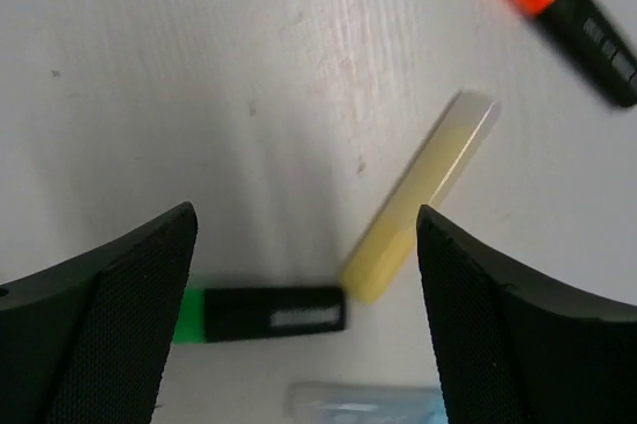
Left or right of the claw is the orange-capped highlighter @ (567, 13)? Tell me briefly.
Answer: Right, judging by the image.
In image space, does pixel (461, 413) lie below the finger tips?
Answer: Yes.
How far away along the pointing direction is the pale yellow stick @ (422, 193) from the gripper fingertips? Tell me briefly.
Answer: Looks like 0.049 metres.
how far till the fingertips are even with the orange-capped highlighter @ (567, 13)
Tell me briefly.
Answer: 0.112 metres more.
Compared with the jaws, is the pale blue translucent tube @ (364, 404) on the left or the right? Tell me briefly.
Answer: Easy: right.
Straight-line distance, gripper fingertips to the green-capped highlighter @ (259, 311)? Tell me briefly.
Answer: About 0.096 metres.
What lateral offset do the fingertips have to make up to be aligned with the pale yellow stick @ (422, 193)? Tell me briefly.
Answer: 0.054 metres to the right.
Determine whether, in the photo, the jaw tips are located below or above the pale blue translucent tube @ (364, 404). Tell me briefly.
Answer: The jaw tips appear above the pale blue translucent tube @ (364, 404) in the photo.
